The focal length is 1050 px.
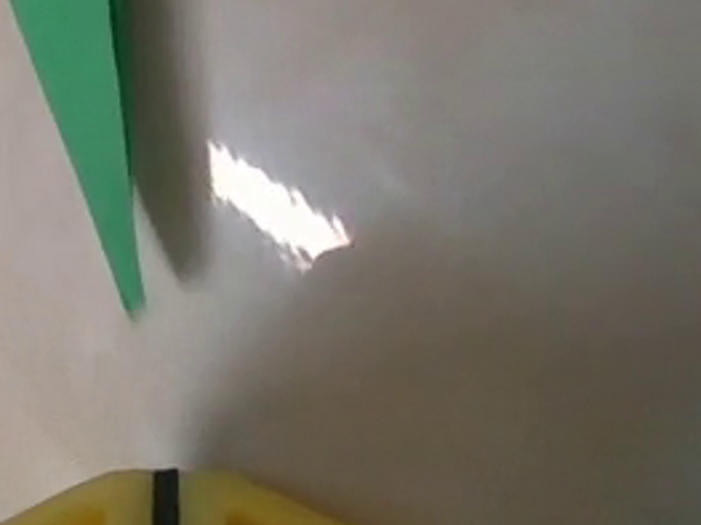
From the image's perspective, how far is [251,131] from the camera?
8.5cm

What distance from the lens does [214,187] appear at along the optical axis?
88mm

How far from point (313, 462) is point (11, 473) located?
0.118ft

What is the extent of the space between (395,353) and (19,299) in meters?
0.039

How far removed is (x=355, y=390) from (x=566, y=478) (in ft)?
0.056

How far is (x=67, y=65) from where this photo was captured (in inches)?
3.42

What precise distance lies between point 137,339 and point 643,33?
0.167ft

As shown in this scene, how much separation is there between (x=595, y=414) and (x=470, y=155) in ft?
0.067

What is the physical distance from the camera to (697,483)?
0.262 ft

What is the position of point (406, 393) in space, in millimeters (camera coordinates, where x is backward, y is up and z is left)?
(-87, -10, -4)

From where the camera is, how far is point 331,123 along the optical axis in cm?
8.2

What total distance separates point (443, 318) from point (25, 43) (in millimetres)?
44

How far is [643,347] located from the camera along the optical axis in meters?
0.078

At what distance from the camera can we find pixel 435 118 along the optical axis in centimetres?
7.9

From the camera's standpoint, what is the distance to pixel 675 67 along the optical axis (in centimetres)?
7.2

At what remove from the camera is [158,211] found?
3.59 inches

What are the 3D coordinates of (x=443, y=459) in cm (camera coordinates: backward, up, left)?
(-8.7, -1.5, -0.7)

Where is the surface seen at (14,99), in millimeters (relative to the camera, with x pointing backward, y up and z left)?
(-94, 15, 31)
